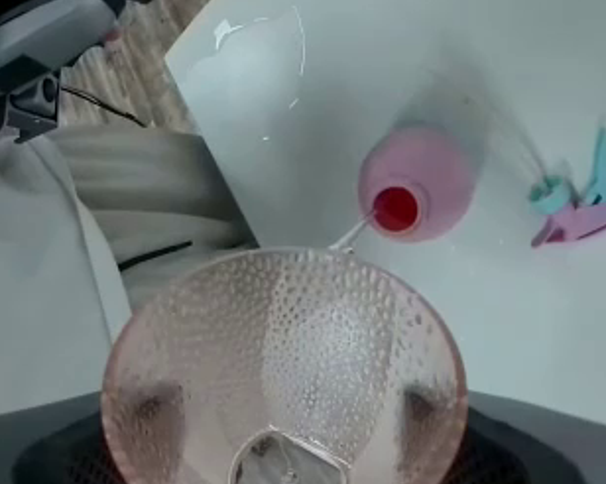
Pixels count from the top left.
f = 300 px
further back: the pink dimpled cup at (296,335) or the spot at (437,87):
the spot at (437,87)
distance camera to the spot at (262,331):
3.6 inches
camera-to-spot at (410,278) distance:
11.3 inches
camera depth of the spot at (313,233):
12.6 inches
